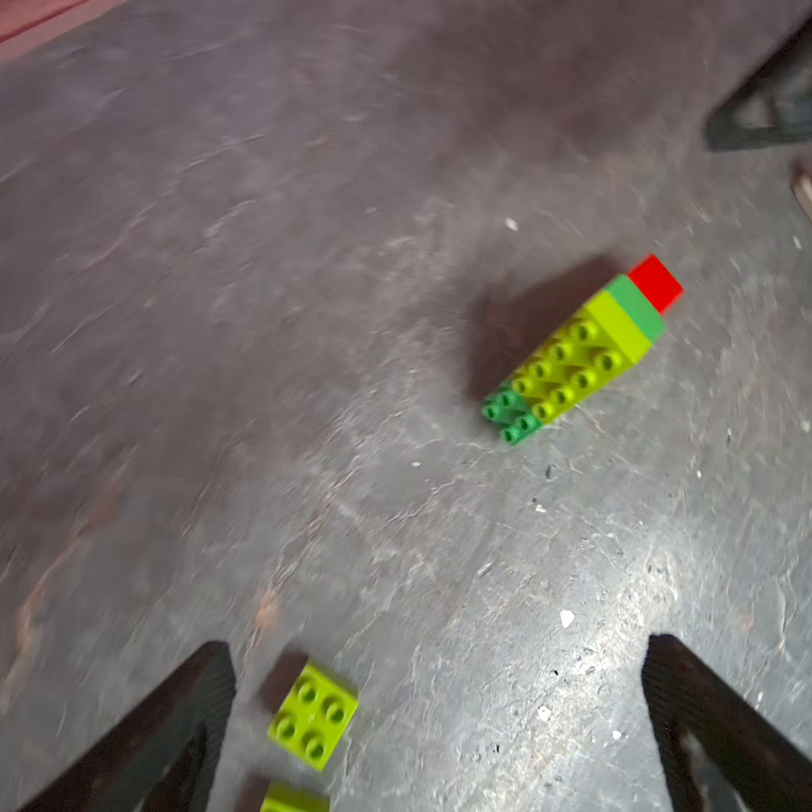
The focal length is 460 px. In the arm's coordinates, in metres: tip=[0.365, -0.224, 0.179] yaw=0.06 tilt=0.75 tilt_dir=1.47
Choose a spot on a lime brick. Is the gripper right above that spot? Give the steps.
Lime brick: pixel (319, 706)
Where the gripper would land: (396, 581)
Error right in the picture ~ -0.037 m
Error up in the picture ~ -0.051 m
Picture right, in the arm's axes = (cos(yaw), sin(yaw)) = (cos(0.06), sin(0.06)) = (0.998, 0.060)
Picture up, in the arm's axes = (-sin(yaw), cos(yaw)) = (-0.060, 0.998)
Move = error right * picture right + error up * picture up = -0.037 * (0.998, 0.060) + (-0.051) * (-0.060, 0.998) = (-0.034, -0.053) m
Target = tip + move = (0.365, -0.224) + (-0.034, -0.053) = (0.331, -0.277) m
Distance to move = sqrt((-0.034)**2 + (-0.053)**2) = 0.063 m
Lined up (within 0.02 m)? 0.063 >= 0.02, so no
